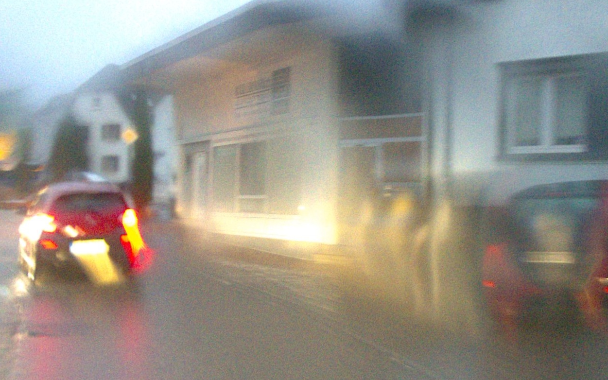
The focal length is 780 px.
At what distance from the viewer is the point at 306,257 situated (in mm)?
16388

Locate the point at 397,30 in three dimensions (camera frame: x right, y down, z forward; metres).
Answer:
(1.75, -2.84, 14.72)

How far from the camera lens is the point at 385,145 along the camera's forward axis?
1509 centimetres

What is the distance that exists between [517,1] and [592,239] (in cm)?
609

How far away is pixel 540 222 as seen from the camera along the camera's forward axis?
7.95 meters

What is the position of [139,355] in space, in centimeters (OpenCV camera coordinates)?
(-150, 144, 714)

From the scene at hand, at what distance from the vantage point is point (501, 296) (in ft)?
27.2

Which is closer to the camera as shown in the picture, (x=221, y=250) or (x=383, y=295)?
(x=383, y=295)

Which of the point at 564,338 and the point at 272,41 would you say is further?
the point at 272,41

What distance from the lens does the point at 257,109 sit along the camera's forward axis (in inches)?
753

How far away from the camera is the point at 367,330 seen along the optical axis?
28.7 ft

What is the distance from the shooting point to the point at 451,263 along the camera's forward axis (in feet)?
41.5

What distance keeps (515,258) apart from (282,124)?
34.9 feet

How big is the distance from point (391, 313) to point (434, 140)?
4590 millimetres

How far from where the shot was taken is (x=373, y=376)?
6.61 metres

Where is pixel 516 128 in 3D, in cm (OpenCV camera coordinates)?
(347, -96, 1282)

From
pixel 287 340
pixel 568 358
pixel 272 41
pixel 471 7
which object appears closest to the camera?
pixel 568 358

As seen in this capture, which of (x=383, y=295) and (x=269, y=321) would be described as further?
(x=383, y=295)

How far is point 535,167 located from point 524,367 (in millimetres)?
6112

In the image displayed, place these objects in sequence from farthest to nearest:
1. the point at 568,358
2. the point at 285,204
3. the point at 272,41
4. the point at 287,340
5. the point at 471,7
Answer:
the point at 285,204, the point at 272,41, the point at 471,7, the point at 287,340, the point at 568,358

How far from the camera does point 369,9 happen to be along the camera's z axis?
43.5 feet

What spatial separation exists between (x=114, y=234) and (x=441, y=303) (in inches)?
196

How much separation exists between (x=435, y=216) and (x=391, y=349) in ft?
20.1
